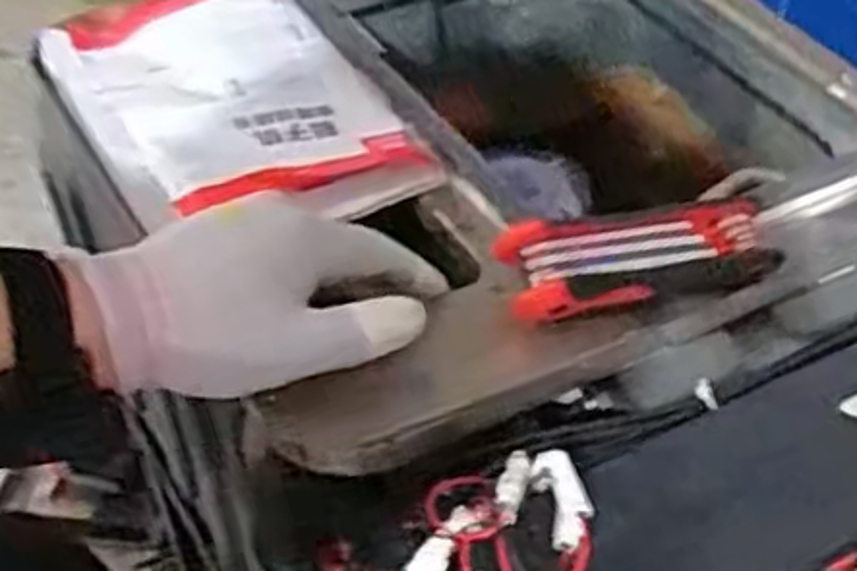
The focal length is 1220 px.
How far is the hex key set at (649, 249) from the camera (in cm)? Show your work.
Endpoints: (499, 262), (761, 207)
Physical size ~ 12.1 cm
Apparent size = sqrt((761 - 499)**2 + (262 - 207)**2) = 268 px
Distance = focal length * physical size / apparent size = 1220 * 12.1 / 268 = 55.1 cm
